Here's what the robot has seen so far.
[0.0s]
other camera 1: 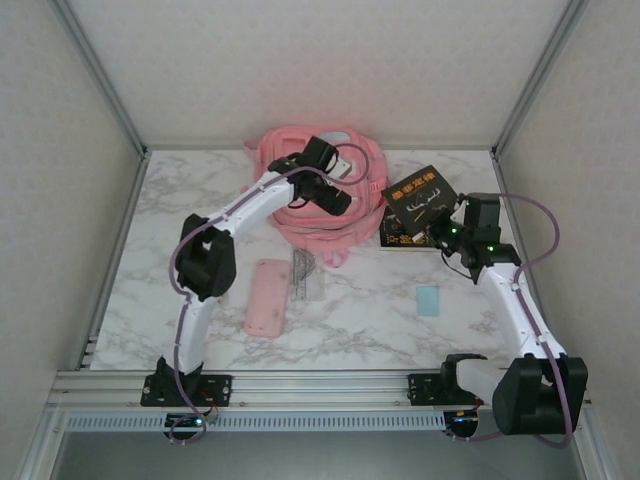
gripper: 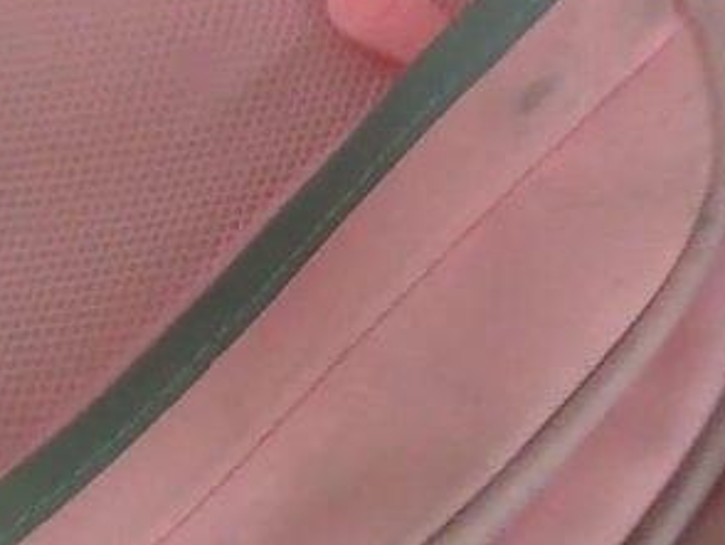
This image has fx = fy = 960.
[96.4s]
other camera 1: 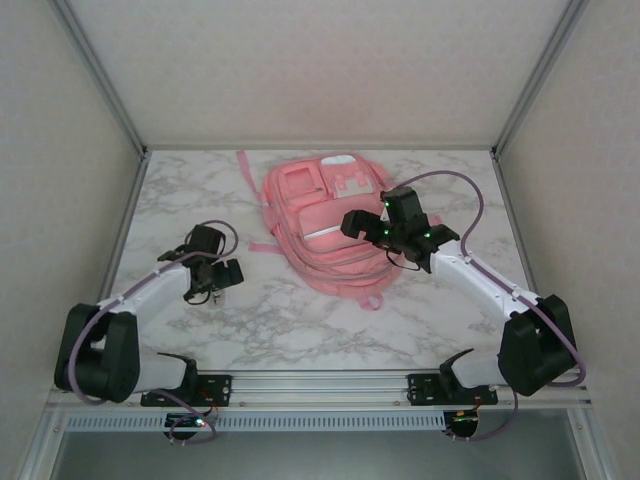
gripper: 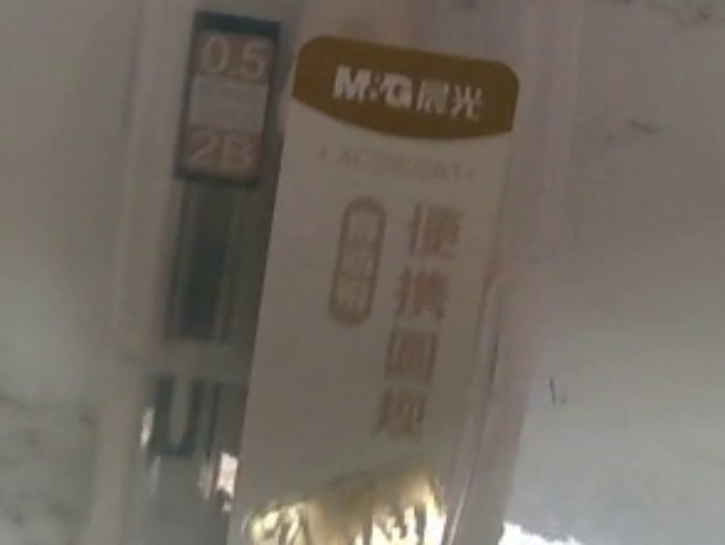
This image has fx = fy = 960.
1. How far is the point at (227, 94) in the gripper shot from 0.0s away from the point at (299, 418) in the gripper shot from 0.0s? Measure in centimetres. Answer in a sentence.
The point at (299, 418) in the gripper shot from 0.0s lies at a distance from the point at (227, 94) in the gripper shot from 0.0s of about 5.2 cm.
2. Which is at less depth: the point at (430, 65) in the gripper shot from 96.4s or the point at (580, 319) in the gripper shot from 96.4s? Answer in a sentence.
Looking at the point at (430, 65) in the gripper shot from 96.4s and the point at (580, 319) in the gripper shot from 96.4s, the camera sits closer to the point at (430, 65) in the gripper shot from 96.4s.
